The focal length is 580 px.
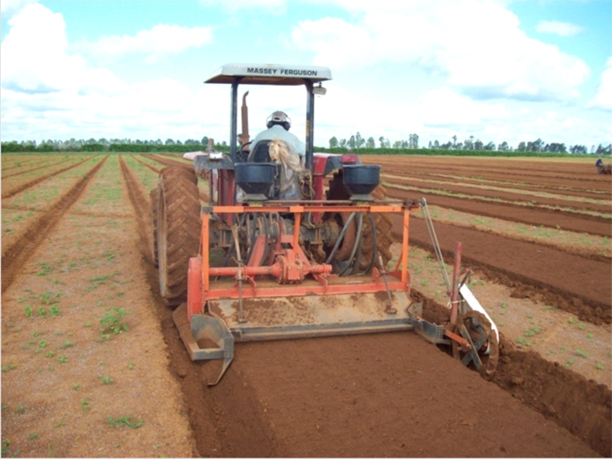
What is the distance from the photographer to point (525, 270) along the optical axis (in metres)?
8.48

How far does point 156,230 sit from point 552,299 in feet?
17.3

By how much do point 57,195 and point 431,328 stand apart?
1710cm

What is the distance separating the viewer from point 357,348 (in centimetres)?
493

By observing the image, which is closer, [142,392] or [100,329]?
[142,392]

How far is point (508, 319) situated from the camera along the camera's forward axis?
6.43 meters

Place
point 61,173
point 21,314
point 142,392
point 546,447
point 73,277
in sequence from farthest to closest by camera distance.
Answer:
1. point 61,173
2. point 73,277
3. point 21,314
4. point 142,392
5. point 546,447

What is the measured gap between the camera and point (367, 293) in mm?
5492

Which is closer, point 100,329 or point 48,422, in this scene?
point 48,422

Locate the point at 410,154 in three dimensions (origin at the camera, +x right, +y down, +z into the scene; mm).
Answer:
(13782, -9857, 77062)

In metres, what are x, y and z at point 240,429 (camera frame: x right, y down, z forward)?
(-0.43, 1.32, 3.86)

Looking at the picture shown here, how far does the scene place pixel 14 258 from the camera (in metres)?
9.31

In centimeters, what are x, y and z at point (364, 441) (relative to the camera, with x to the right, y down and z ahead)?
(35, 128, 354)

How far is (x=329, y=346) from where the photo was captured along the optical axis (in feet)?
16.3

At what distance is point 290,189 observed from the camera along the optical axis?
6254mm

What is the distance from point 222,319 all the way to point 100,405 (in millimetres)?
1148

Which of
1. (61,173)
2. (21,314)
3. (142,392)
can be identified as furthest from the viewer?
(61,173)

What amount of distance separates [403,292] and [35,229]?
9.35 metres

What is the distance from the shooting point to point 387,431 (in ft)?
12.0

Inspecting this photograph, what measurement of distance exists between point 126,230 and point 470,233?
7051mm

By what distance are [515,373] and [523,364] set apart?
0.61 ft

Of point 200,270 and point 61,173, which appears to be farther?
point 61,173

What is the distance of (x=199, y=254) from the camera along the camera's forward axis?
562 cm
